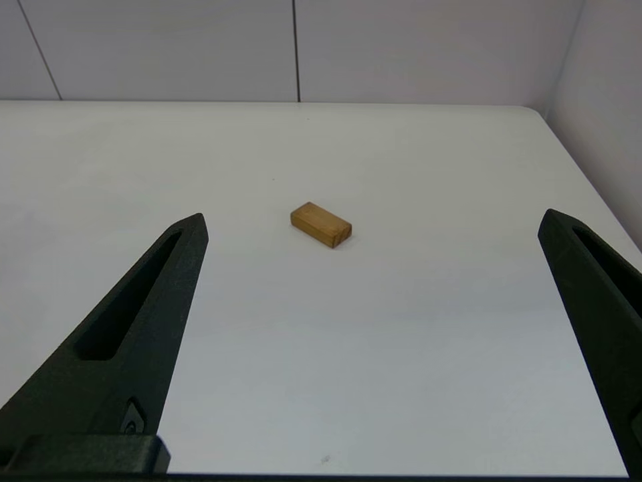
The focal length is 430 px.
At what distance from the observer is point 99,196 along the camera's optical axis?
1.631 ft

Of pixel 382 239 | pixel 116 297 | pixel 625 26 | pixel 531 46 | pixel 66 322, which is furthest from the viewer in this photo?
pixel 531 46

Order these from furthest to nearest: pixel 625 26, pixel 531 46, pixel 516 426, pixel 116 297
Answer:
pixel 531 46 → pixel 625 26 → pixel 516 426 → pixel 116 297

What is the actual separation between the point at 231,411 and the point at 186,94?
0.530 metres

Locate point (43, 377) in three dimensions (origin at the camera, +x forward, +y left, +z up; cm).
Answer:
(7.3, 4.7, -2.3)

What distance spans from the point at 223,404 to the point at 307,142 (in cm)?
38.5

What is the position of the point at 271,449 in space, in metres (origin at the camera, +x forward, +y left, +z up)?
(0.267, 0.030, -0.129)

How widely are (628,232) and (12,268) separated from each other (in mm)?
619

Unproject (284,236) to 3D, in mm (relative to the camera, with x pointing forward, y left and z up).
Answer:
(430, 36, 4)

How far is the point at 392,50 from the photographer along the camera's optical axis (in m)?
0.603

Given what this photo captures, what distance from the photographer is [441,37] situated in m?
0.587

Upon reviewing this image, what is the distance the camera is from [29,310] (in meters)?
0.363

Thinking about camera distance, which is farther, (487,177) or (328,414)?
(487,177)

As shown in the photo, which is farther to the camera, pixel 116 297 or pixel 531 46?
pixel 531 46

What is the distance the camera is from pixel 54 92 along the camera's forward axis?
2.237 ft

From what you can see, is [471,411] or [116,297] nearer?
[116,297]

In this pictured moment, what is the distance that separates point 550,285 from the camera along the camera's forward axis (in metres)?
0.368

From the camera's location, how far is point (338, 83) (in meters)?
0.640

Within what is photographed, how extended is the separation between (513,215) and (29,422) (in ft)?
1.507

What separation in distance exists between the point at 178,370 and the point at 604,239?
40.8 centimetres

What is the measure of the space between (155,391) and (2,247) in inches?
17.32

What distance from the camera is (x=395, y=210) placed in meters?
0.460

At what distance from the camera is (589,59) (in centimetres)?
53.6
